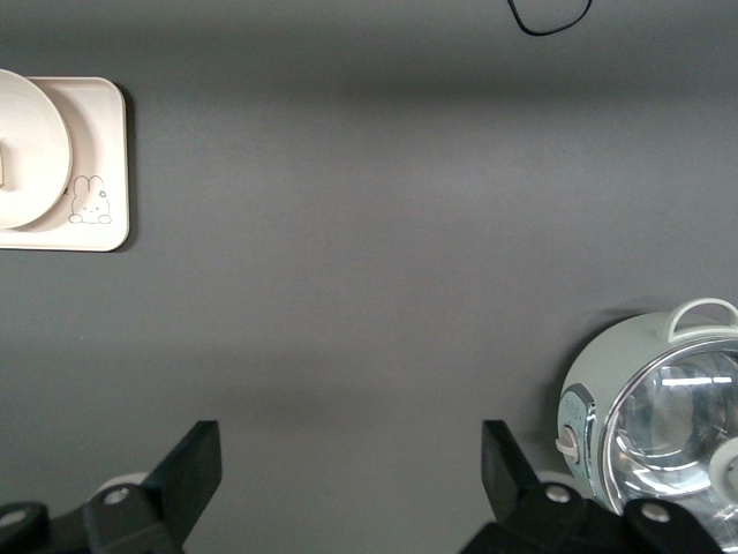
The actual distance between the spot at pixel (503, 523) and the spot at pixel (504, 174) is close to 51 cm.
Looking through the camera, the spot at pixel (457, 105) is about 55 cm away.
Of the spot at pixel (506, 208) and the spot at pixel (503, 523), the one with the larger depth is the spot at pixel (506, 208).
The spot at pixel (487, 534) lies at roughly 9 cm from the camera.
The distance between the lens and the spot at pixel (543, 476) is 58 cm.
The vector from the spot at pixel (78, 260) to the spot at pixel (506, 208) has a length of 57 cm.
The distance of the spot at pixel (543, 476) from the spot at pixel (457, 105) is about 49 cm.
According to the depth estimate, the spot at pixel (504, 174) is 55 cm from the camera.
